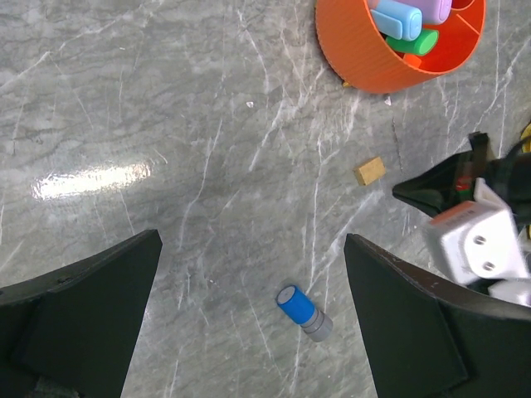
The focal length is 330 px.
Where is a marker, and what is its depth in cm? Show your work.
Pixel: (397, 20)
Opposite edges: (373, 20), (421, 20)
Size in the image = 421 - 373 = 48 px
Real size ~ 3.8 cm
Distance from the camera = focal length * real size / size in the image = 330 * 3.8 / 48 = 26.1 cm
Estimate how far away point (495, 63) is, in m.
0.46
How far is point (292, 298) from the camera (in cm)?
32.0
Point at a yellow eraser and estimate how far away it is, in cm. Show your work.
Pixel: (371, 170)
Opposite edges: (365, 162), (375, 180)
Size in the image = sqrt((375 - 365)**2 + (180 - 162)**2) = 21 px
Real size ~ 2.4 cm
Distance from the camera = focal length * real size / size in the image = 330 * 2.4 / 21 = 37.7 cm
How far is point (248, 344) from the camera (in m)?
0.33
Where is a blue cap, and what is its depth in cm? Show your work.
Pixel: (292, 300)
Opposite edges: (282, 289), (309, 319)
Size in the image = sqrt((309 - 282)**2 + (319 - 289)**2) = 40 px
Real size ~ 3.9 cm
Distance from the camera = focal length * real size / size in the image = 330 * 3.9 / 40 = 32.2 cm
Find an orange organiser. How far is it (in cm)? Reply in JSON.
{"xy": [357, 50], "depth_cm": 29.5}
